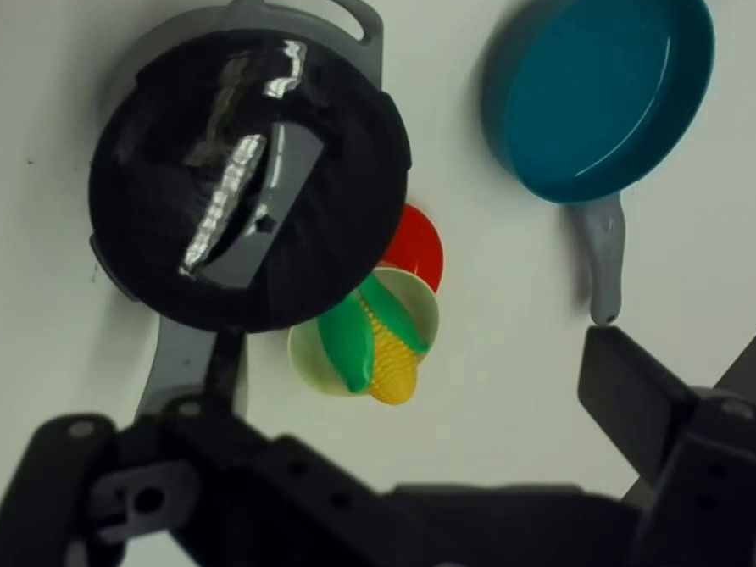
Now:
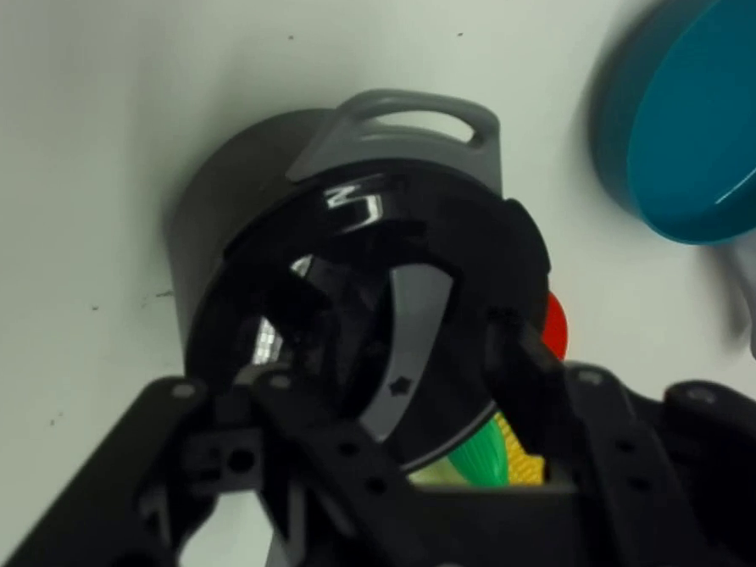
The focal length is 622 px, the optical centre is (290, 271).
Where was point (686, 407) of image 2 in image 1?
on the gripper
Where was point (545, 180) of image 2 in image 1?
[442, 131]
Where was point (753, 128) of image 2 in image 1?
[612, 115]
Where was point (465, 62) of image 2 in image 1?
[384, 4]
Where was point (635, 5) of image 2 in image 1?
out of view
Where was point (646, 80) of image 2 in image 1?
[526, 46]
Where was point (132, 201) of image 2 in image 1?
[72, 68]
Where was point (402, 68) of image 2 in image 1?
out of view
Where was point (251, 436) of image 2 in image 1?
on the gripper
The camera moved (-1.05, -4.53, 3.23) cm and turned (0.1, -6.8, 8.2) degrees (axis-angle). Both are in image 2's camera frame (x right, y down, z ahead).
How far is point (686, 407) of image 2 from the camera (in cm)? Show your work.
In image 1: it moves with the camera, so can't triangulate
Estimated depth ≈ 11.5 cm
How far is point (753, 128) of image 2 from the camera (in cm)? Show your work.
In image 1: (612, 115)
Lens distortion: small
Without the rotation = (612, 115) rotated by (-0.1, 6.8, -8.2) degrees = (684, 52)
Parallax in y = 52 − 128 = -76 px
Pixels from centre = 52 − 271 = -219 px
Depth = (focal length × move down − pixels from centre × move ahead) / parallax = (622 × (-4.53) − (-219) × 3.23) / (-76) = (-2817.66 − (-707.37)) / (-76) = -2110.29 / (-76) = 27.8 cm
